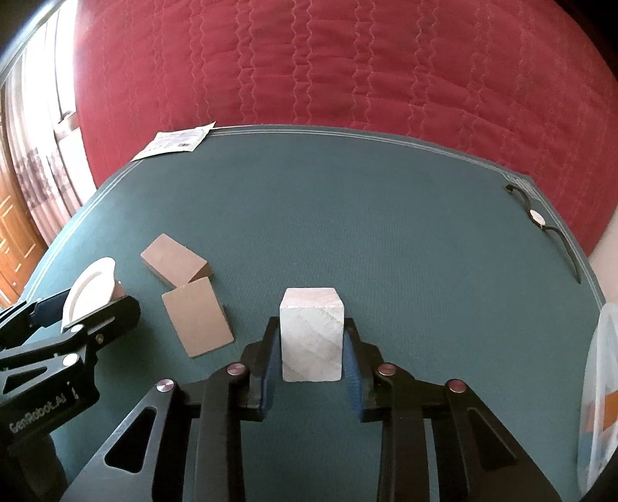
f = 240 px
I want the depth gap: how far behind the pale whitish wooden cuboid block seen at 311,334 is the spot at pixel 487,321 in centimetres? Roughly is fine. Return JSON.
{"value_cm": 2}
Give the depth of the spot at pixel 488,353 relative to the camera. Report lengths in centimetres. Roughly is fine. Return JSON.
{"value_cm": 11}
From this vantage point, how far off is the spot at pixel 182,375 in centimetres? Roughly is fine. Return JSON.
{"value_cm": 11}
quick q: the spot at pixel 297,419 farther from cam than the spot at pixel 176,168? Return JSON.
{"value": false}
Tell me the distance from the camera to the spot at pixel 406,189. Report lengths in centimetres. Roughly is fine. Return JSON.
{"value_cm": 23}
